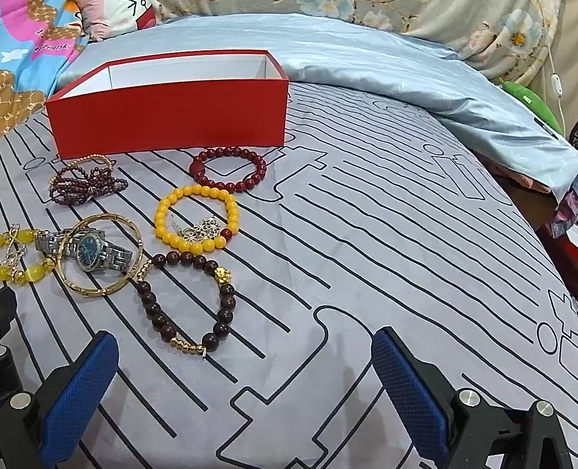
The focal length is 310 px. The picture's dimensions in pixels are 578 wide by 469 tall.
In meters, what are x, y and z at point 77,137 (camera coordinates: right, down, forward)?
(-0.194, -0.095, 0.235)

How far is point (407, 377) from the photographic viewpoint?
0.085 metres

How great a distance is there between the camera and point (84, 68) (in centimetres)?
42.8

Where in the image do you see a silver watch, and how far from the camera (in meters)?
(91, 246), 0.159 meters

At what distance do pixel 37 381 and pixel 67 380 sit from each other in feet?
0.240

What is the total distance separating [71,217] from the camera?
191mm

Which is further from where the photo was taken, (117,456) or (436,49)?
(436,49)

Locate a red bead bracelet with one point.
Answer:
(227, 185)

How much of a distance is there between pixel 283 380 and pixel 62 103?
0.927ft

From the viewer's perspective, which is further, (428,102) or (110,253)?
(428,102)

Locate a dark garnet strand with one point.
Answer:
(86,185)

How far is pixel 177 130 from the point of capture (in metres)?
0.255

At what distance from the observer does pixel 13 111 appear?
1.213 feet

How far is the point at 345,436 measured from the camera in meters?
0.111

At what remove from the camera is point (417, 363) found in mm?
88

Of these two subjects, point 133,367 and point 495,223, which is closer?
point 133,367

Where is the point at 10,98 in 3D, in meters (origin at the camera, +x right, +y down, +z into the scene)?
(-0.490, -0.262, 0.357)

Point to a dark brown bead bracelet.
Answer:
(154, 309)

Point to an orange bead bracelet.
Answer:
(164,221)

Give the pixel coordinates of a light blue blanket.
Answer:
[421,74]

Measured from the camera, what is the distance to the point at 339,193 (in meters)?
0.238

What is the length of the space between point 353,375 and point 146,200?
7.10 inches

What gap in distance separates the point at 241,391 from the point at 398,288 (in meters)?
0.107
